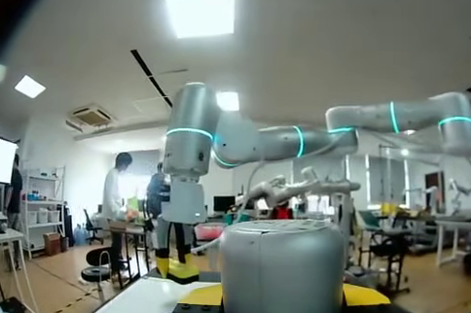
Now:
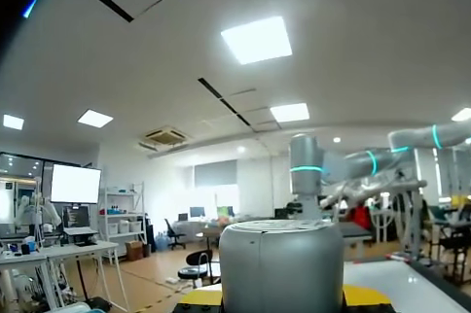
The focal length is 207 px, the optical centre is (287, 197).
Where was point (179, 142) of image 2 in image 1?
[105, 124]
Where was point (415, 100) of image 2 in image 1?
[355, 103]
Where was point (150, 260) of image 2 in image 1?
[67, 255]
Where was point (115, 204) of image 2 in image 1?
[36, 189]
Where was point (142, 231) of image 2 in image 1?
[60, 222]
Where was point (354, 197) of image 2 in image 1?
[275, 195]
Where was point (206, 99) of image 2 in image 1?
[136, 76]
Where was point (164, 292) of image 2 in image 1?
[76, 294]
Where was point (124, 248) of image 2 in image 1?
[42, 240]
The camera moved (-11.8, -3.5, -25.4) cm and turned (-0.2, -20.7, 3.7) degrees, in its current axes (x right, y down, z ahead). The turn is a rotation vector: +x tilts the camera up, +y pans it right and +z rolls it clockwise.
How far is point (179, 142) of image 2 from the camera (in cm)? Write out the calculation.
Same point in image 1: (105, 124)
Lens distortion: too large to triangulate
Estimated depth: about 415.2 cm
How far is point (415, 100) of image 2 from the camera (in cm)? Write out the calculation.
Same point in image 1: (355, 103)
Lens distortion: too large to triangulate
Estimated depth: about 272.3 cm
